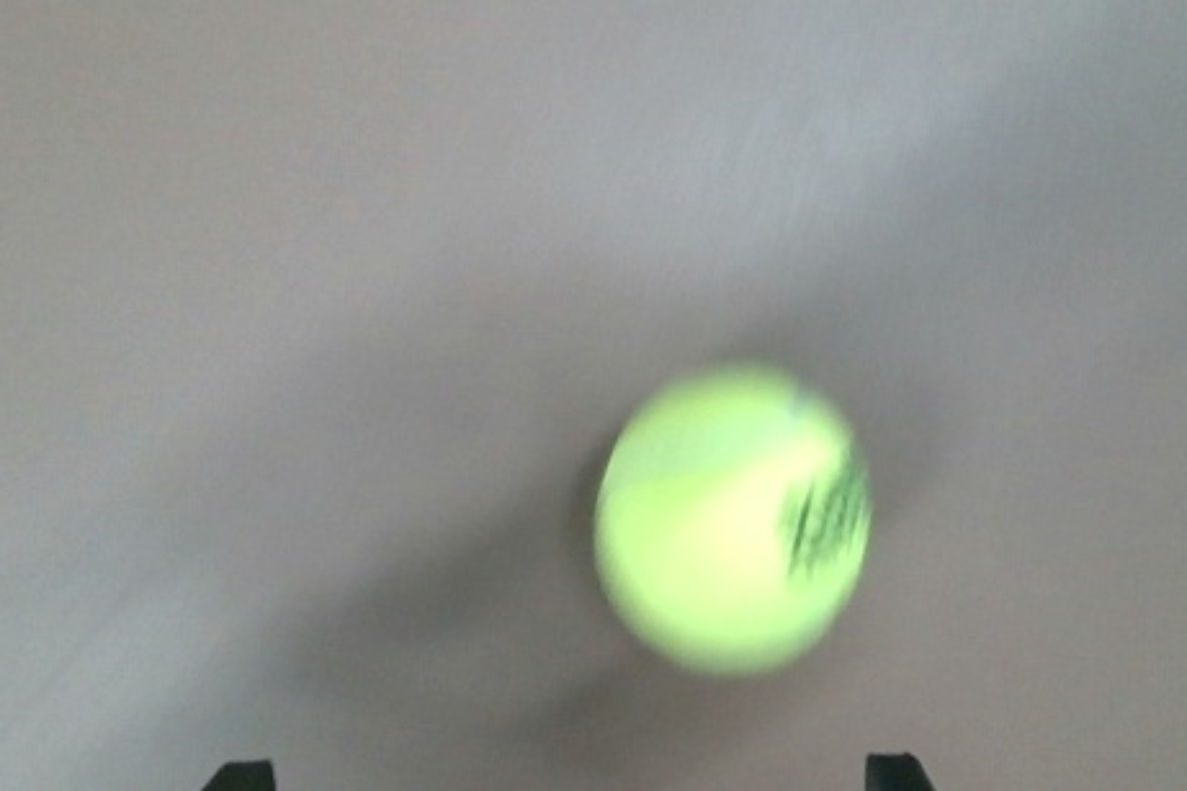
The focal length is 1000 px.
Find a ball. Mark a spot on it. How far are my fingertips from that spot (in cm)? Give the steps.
Where the fingertips would meet: pixel (574, 776), depth ≈ 16.4 cm
Ball: pixel (735, 519), depth ≈ 23.3 cm
Forward = object depth − fingertip depth = 23.3 − 16.4 = 6.9 cm
Right of the fingertips ≈ 3.3 cm
Down from the fingertips ≈ -3.5 cm
Straight-line distance = √(forward² + right² + down²) = √(6.9² + 3.3² + (-3.5)²) = 8.4 cm
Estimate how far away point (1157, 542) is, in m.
0.286
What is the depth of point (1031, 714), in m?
0.295
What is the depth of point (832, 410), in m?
0.284
